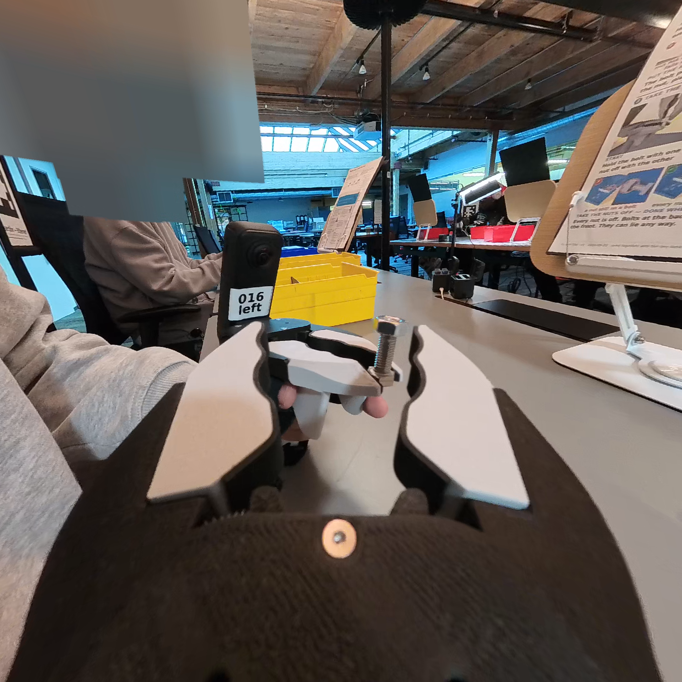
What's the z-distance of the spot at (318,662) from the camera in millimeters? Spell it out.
thirty-eight millimetres
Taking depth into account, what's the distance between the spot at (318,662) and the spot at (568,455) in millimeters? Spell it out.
two hundred ninety-four millimetres
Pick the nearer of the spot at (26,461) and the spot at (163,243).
the spot at (26,461)
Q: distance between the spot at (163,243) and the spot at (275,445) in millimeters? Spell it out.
one thousand one hundred two millimetres
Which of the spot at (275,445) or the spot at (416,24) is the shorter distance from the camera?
the spot at (275,445)
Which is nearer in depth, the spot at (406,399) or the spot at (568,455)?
the spot at (568,455)
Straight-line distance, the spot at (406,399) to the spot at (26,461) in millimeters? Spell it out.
three hundred twenty-four millimetres
